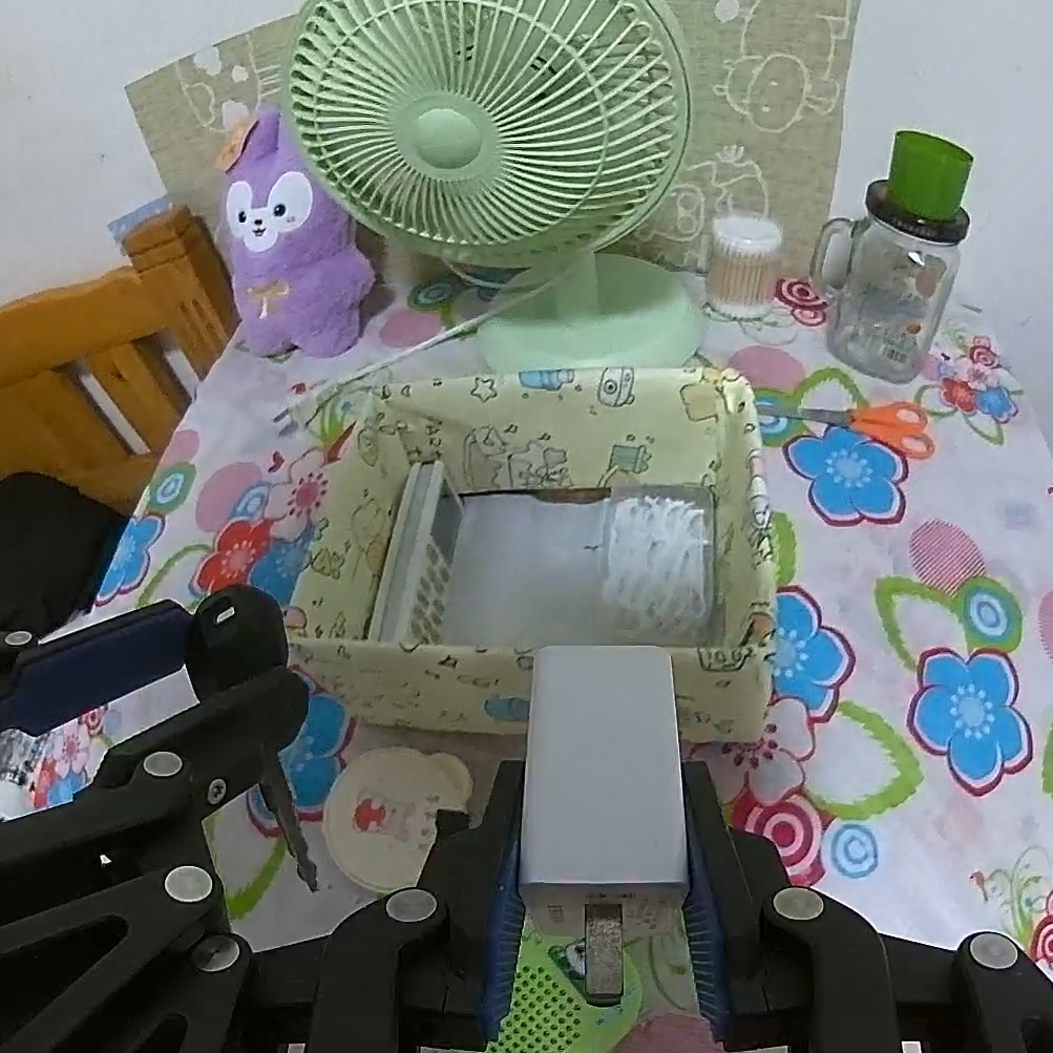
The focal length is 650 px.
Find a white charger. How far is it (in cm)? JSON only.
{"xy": [599, 772], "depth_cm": 10.0}
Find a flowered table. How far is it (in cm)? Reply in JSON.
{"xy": [972, 572], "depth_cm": 34.6}
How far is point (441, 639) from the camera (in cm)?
33.3
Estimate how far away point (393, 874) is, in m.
0.278
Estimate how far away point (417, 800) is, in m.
0.294
